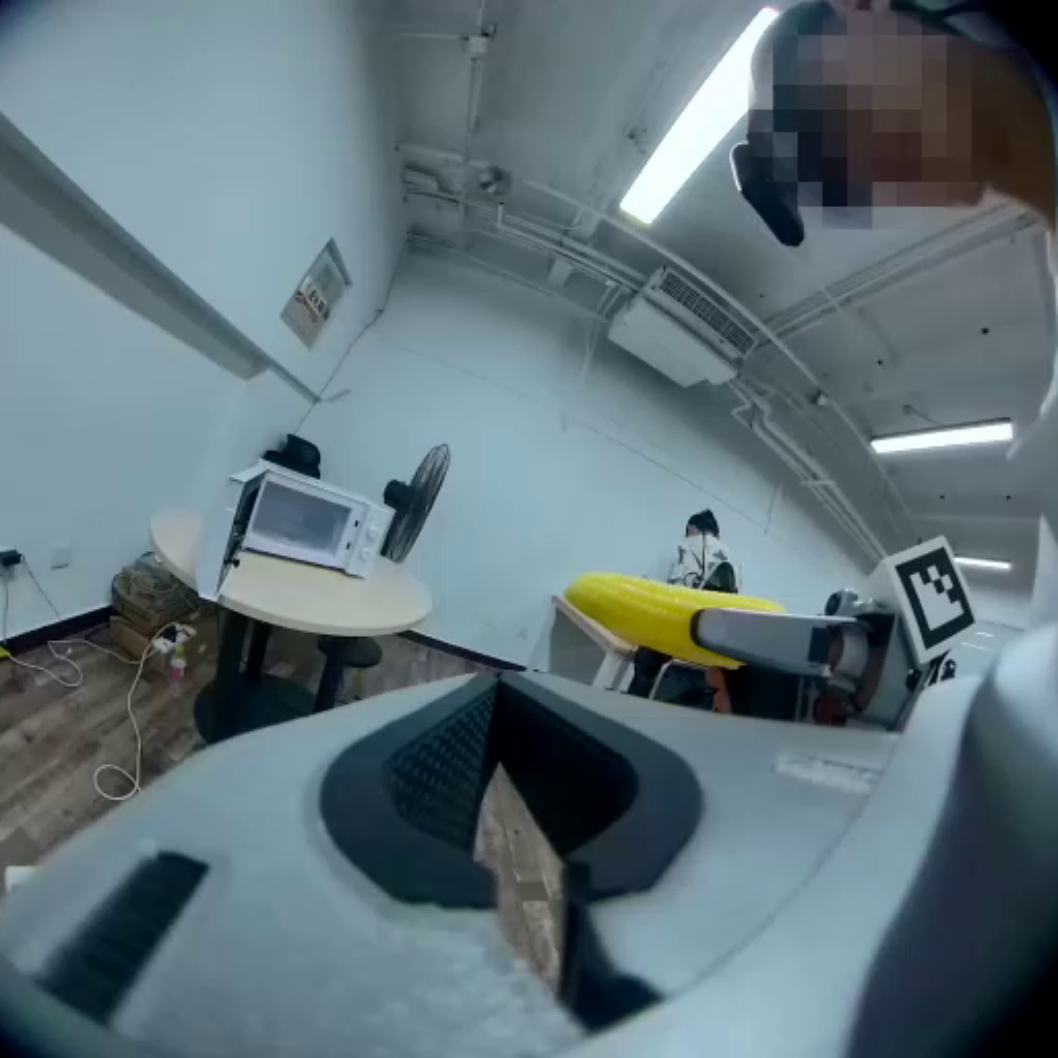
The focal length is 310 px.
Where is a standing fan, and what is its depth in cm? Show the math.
Pixel: (416, 496)
Endpoints: (386, 486), (430, 508)
Span in the image = sqrt((430 - 386)^2 + (508 - 486)^2) = 49 px
Real span ≈ 29.0 cm
Distance = focal length * real span / span in the image = 310 * 29.0 / 49 = 183.5 cm
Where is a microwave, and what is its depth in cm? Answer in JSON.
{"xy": [306, 519], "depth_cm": 99.9}
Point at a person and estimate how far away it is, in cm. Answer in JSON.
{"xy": [705, 556], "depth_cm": 127.5}
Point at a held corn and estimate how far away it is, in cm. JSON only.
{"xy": [668, 610], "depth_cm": 18.3}
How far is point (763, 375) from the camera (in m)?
1.950
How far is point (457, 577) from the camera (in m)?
2.367
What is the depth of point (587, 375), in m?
2.398
